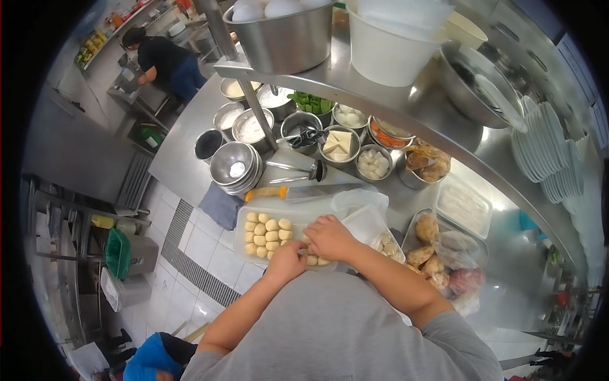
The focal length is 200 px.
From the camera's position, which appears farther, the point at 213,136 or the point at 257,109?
the point at 213,136

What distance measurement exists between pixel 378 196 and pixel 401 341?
418 millimetres

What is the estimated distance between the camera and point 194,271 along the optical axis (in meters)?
1.260

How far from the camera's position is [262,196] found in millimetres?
590

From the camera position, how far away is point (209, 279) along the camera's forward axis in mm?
1222

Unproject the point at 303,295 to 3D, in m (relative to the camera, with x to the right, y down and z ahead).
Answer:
(-0.032, 0.182, 0.349)

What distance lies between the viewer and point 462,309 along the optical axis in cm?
45.8

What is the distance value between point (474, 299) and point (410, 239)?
348 millimetres

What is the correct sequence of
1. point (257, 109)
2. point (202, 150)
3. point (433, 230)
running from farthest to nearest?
1. point (202, 150)
2. point (433, 230)
3. point (257, 109)

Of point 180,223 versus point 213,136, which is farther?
point 180,223

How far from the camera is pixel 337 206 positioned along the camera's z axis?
0.577 m

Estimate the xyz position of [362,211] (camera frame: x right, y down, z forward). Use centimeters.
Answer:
(13.0, 2.7, 58.6)

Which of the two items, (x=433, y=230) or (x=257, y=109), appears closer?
(x=257, y=109)

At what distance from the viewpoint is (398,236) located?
589 mm

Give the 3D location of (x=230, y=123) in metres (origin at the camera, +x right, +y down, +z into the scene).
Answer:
(-0.341, -0.299, 0.649)

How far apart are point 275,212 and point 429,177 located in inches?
19.20

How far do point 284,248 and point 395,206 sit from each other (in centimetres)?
41.3

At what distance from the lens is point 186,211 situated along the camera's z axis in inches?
53.31

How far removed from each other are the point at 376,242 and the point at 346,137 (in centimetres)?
33.6

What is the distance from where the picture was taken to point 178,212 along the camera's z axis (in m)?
1.340

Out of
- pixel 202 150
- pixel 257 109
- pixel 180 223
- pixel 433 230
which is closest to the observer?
pixel 257 109

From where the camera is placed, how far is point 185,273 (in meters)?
1.241

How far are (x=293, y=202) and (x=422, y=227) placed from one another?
422mm
